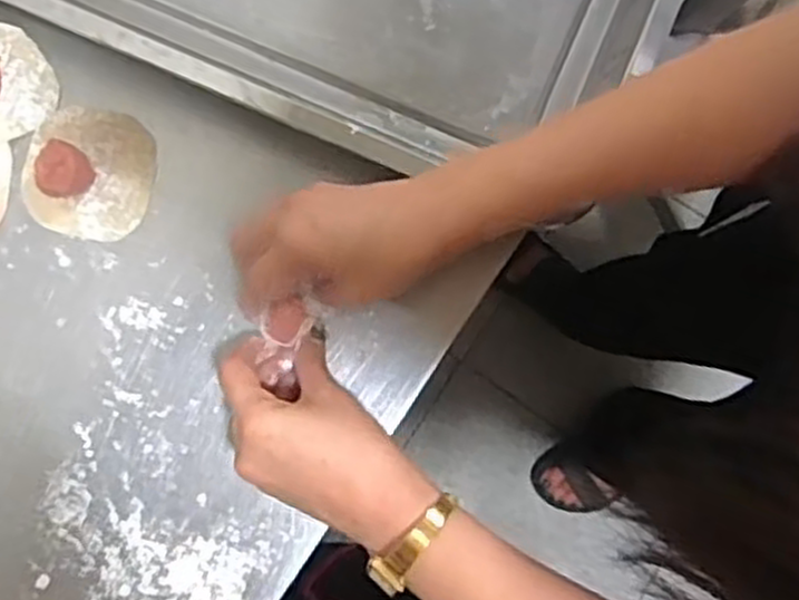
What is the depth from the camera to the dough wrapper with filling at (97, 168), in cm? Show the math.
Opposite edges: (21, 174), (157, 174)
Physical size across the line of sight: about 8.4 cm
Apparent size = 157 - 21 = 136 px
Focal length: about 850 px
Depth = focal length * physical size / apparent size = 850 * 8.4 / 136 = 52.5 cm
